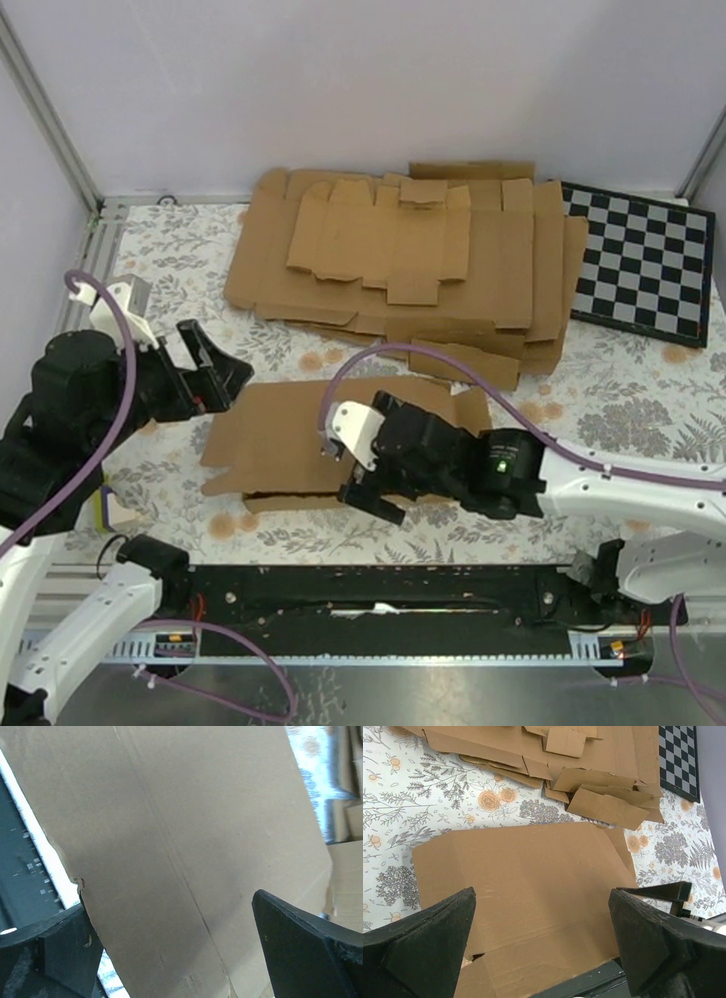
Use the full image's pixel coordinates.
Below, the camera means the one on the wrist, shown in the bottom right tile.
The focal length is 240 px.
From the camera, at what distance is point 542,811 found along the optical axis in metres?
0.500

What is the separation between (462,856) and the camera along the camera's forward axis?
33.1 cm

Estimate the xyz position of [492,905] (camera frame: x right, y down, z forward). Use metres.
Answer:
(-0.065, 0.054, 0.305)

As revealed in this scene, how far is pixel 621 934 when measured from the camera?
0.124 m

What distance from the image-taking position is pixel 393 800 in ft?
1.237

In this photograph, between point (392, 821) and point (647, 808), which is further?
point (647, 808)

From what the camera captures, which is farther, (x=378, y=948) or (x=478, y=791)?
(x=478, y=791)

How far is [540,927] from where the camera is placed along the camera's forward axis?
309 millimetres

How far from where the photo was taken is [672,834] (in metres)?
0.689

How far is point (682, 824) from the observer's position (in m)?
0.719

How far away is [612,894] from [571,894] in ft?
0.710

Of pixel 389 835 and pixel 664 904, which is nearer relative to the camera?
pixel 389 835

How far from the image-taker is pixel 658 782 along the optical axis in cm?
59.9

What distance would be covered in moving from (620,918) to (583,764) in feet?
1.640

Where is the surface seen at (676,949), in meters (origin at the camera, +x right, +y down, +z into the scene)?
(0.040, 0.027, 0.073)

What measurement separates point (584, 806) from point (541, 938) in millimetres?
317

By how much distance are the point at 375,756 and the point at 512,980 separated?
0.387m
